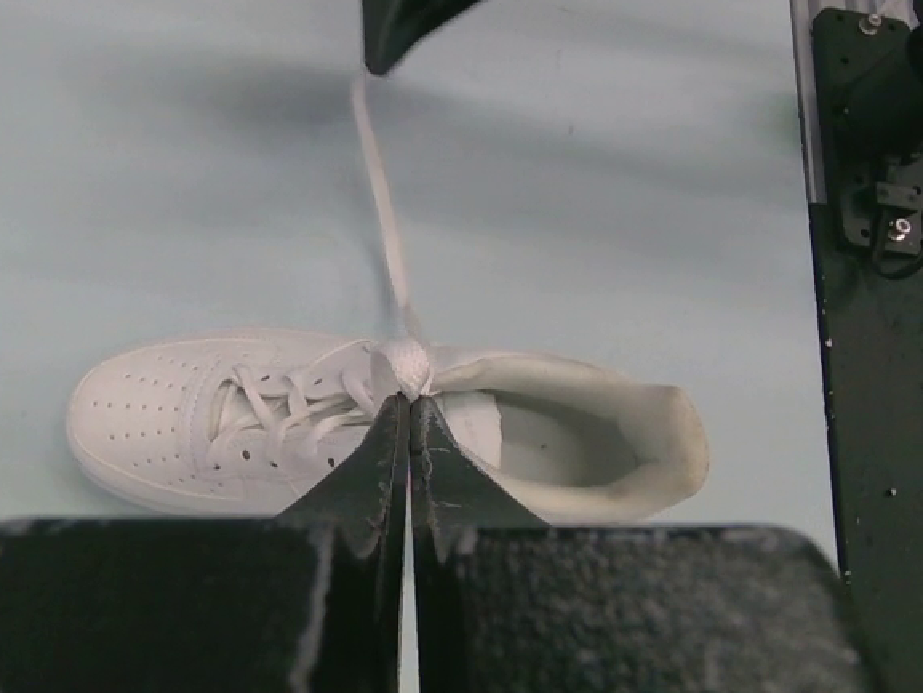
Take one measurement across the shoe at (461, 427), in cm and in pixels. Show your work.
Real size ≈ 26.9 cm
Endpoints: (67, 418), (702, 433)
Size in pixels = sqrt((702 - 67)^2 + (433 - 418)^2) = 635 px
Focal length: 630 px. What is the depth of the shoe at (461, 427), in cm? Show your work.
Depth = focal length * real size / size in pixels = 630 * 26.9 / 635 = 26.7 cm
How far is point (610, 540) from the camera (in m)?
0.034
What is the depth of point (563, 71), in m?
0.432
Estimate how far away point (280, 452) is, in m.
0.251
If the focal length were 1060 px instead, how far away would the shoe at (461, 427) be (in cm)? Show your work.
Depth = focal length * real size / size in pixels = 1060 * 26.9 / 635 = 44.9 cm
